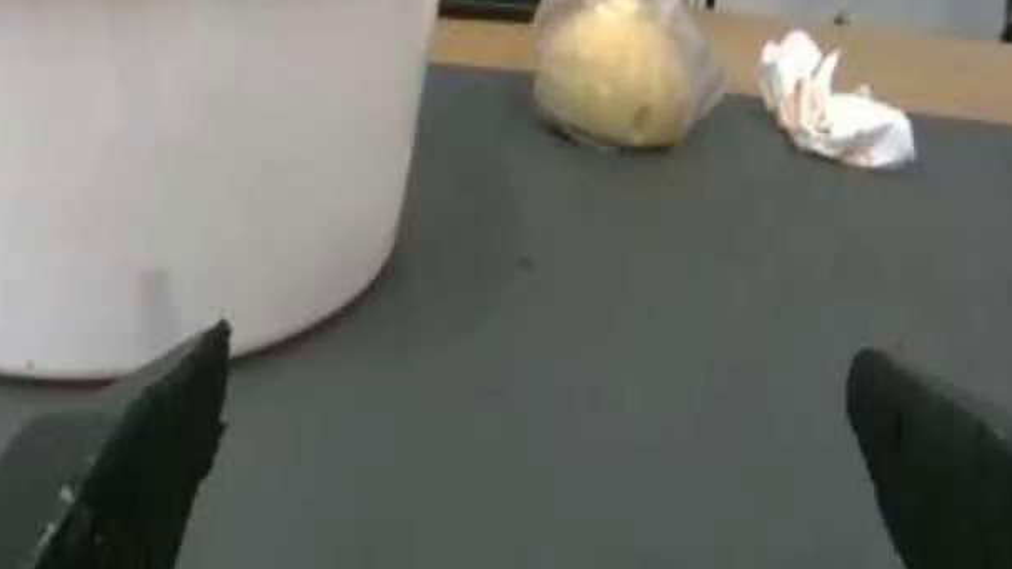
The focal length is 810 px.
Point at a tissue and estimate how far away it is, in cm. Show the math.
Pixel: (849, 128)
Endpoints: (764, 49), (891, 166)
Size in pixels = √((891 − 764)² + (166 − 49)²) = 173 px
Actual size ≈ 9.4 cm
Distance = focal length × actual size / size in pixels = 810 × 9.4 / 173 = 44.0 cm
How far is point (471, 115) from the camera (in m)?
0.443
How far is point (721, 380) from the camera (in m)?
0.264
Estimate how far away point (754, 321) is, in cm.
29.7
